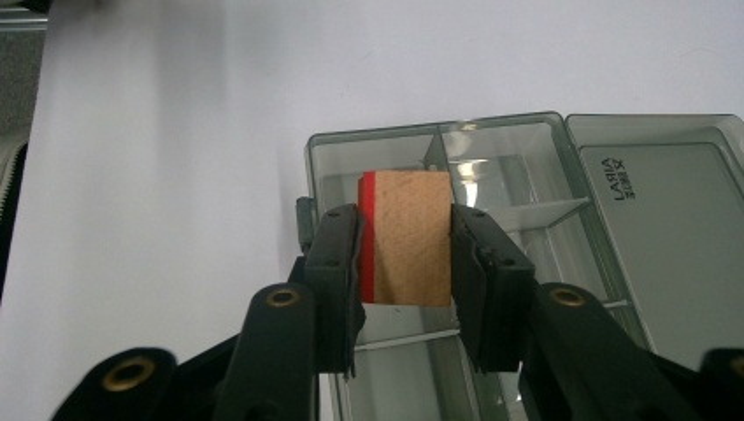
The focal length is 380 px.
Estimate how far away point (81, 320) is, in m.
0.185
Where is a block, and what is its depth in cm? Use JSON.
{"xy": [407, 237], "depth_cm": 8.5}
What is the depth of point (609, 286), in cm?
17.0
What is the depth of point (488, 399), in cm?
18.3
